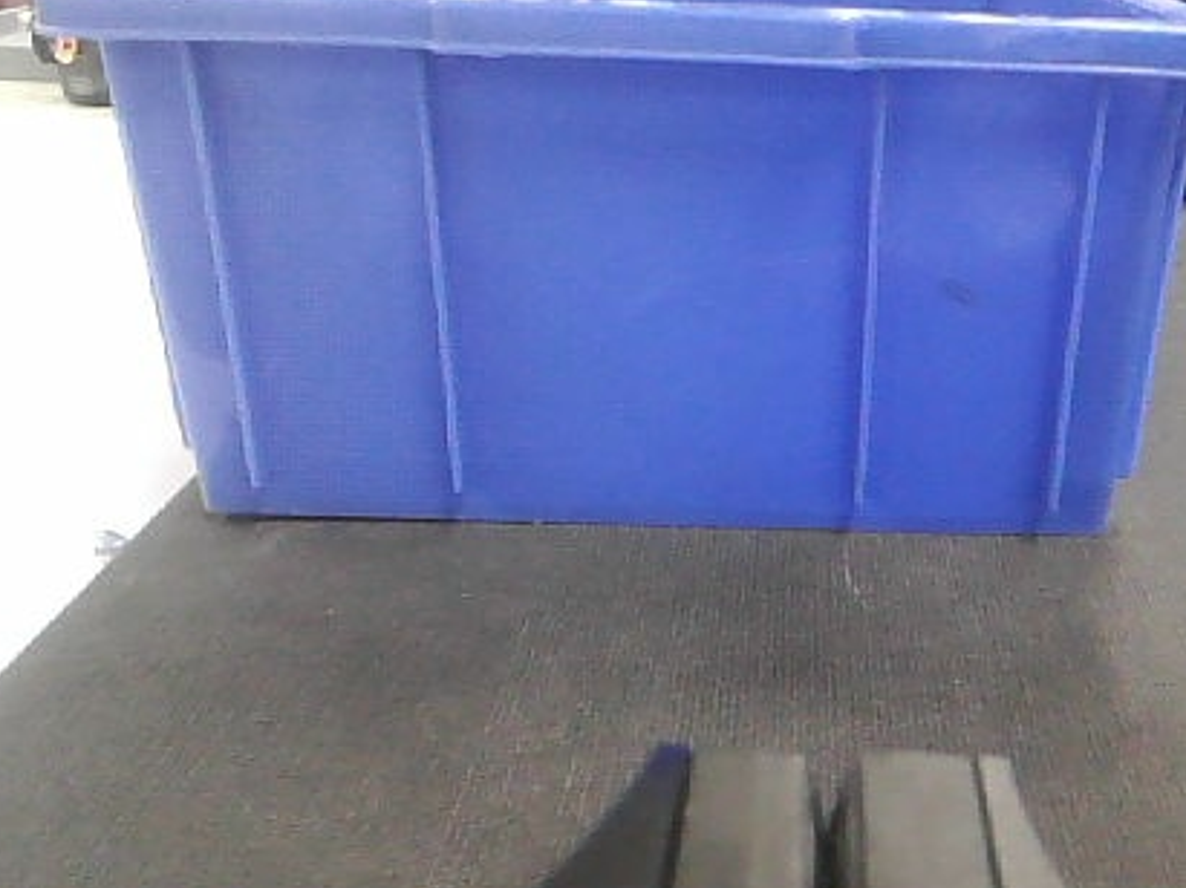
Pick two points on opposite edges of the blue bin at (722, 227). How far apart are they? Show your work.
Real span ≈ 31.8 cm
Edge pixels: (140, 213), (1173, 238)
Span in the image = √((1173 − 140)² + (238 − 213)²) = 1033 px
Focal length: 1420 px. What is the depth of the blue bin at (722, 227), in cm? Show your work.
Distance = focal length × real span ÷ span in the image = 1420 × 31.8 ÷ 1033 = 43.7 cm
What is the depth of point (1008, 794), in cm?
10.6
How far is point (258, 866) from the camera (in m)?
0.320
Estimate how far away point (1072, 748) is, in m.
0.380
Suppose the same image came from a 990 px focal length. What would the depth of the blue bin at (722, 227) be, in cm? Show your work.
Distance = focal length × real span ÷ span in the image = 990 × 31.8 ÷ 1033 = 30.5 cm
